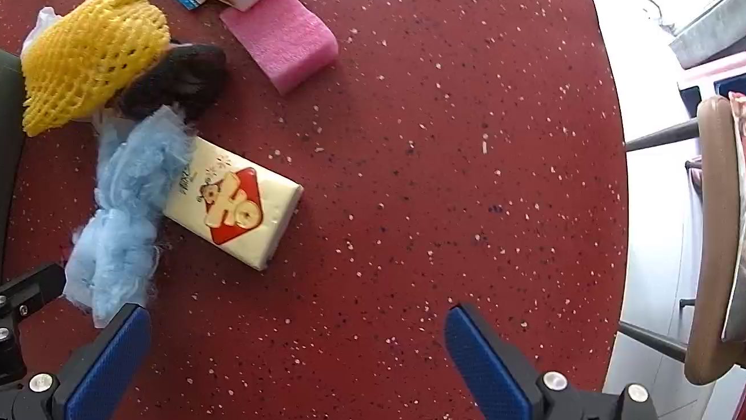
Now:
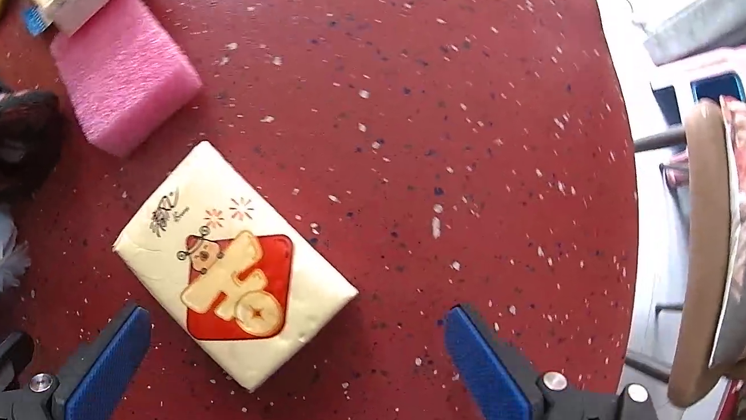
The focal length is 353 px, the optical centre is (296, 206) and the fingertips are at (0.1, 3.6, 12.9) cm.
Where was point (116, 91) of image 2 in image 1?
[287, 49]
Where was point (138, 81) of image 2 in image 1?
[303, 44]
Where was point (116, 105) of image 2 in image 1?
[289, 57]
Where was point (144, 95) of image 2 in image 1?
[308, 53]
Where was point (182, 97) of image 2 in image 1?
[327, 59]
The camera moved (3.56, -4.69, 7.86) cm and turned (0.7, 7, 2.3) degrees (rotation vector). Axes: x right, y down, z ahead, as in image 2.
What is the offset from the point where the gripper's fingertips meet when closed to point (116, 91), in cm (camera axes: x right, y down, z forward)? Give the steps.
In image 1: (287, 49)
Lens distortion: too large to triangulate
Estimated depth ≈ 11.7 cm
Right of the camera ≈ -6.9 cm
Down from the camera ≈ -4.4 cm
From the fingertips = (right, down, depth) − fingertips = (-6.9, -4.4, 11.7) − (0.1, 3.6, 12.9) = (-7.0, -8.0, -1.2) cm
Is that point where the fingertips would close? no
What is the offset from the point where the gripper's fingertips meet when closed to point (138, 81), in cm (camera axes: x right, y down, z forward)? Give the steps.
In image 1: (303, 44)
Lens distortion: too large to triangulate
Estimated depth ≈ 11.7 cm
Right of the camera ≈ -5.9 cm
Down from the camera ≈ -4.7 cm
From the fingertips = (right, down, depth) − fingertips = (-5.9, -4.7, 11.7) − (0.1, 3.6, 12.9) = (-6.0, -8.3, -1.2) cm
Is that point where the fingertips would close? no
